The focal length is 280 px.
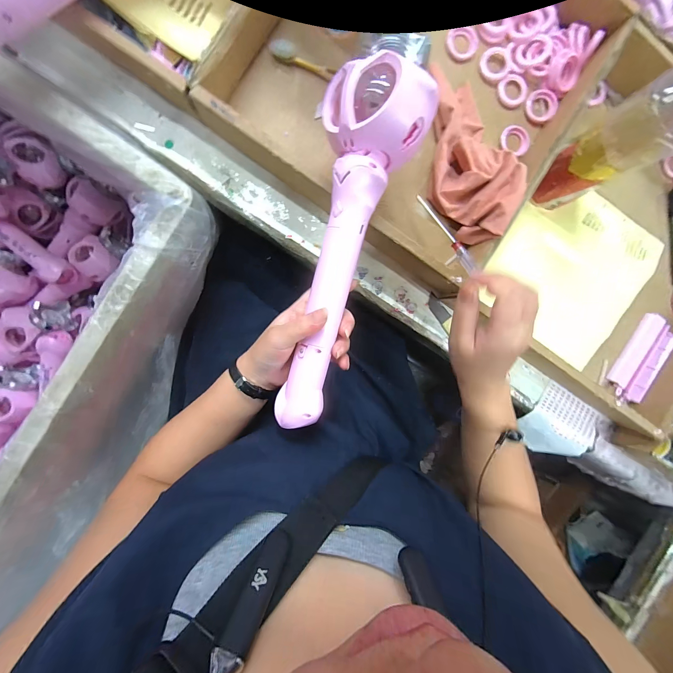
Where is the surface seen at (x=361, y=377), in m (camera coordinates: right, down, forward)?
(0.039, 0.064, 0.447)

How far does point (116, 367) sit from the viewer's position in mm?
375

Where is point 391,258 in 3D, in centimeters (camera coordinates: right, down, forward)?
(7.0, -10.0, 36.3)

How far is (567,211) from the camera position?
37.5 centimetres

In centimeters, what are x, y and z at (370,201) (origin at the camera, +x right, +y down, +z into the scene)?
(3.1, -12.4, 26.1)

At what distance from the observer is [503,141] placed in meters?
0.36

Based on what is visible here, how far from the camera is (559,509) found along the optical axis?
2.343 ft

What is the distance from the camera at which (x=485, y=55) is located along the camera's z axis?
34.6 centimetres

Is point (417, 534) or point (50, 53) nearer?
point (417, 534)

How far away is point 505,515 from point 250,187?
463 mm

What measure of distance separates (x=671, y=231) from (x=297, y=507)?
602mm

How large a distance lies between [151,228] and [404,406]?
16.79 inches

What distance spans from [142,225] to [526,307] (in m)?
0.38

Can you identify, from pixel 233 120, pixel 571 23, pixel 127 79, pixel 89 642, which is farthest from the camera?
pixel 571 23

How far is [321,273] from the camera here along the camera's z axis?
272 millimetres

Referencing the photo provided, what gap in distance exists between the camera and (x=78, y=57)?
1.003ft

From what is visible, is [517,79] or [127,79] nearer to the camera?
[127,79]

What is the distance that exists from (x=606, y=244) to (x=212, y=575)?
0.56 m

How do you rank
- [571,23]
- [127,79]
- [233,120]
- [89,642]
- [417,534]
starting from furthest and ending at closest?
1. [571,23]
2. [127,79]
3. [233,120]
4. [417,534]
5. [89,642]

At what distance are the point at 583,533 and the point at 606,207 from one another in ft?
2.46

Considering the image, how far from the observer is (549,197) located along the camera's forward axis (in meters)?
0.35

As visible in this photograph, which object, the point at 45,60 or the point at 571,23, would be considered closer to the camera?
the point at 45,60

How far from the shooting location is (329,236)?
26.9cm
